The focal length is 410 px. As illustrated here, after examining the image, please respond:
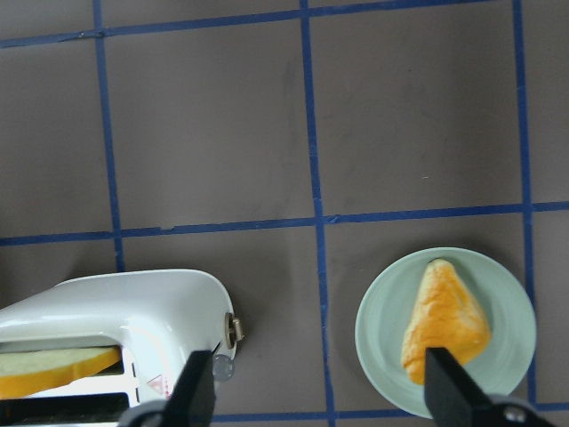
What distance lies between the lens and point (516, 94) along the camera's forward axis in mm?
462

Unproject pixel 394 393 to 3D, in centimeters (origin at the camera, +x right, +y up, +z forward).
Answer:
(12.2, -21.4, 48.0)

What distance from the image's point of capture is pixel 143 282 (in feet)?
1.445

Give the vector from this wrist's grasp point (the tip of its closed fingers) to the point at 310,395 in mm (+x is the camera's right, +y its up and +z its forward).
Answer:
(15, -165, 342)

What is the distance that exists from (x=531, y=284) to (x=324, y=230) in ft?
0.812

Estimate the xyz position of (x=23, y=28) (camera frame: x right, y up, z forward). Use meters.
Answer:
(-0.319, 0.218, 0.488)

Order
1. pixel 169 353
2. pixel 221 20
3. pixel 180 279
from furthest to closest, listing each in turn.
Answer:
1. pixel 221 20
2. pixel 180 279
3. pixel 169 353

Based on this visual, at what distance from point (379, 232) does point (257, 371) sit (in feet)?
0.739

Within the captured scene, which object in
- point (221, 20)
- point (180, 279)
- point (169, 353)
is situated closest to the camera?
point (169, 353)

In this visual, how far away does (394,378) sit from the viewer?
0.486 m

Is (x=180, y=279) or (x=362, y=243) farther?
(x=362, y=243)

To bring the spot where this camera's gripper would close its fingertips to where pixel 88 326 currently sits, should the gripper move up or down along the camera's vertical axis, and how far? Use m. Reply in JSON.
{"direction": "down", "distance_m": 0.036}

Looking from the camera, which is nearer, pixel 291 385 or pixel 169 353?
pixel 169 353

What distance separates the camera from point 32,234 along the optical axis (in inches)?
19.96

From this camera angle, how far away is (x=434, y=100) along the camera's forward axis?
18.42 inches

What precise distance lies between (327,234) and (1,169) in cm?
40.8

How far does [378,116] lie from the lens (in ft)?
1.551

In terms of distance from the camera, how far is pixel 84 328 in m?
0.340

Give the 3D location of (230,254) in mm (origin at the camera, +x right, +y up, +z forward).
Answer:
(-71, -53, 495)

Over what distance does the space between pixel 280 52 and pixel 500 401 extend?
43.7 cm

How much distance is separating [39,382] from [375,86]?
420mm

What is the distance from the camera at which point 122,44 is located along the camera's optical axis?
483mm

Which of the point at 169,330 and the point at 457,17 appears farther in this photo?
the point at 457,17

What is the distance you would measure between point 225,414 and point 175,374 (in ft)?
0.680

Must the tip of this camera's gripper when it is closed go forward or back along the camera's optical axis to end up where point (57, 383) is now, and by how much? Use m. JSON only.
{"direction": "forward", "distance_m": 0.128}

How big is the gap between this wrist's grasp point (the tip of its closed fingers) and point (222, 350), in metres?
0.294

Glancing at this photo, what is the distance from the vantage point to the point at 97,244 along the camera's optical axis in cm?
50.3
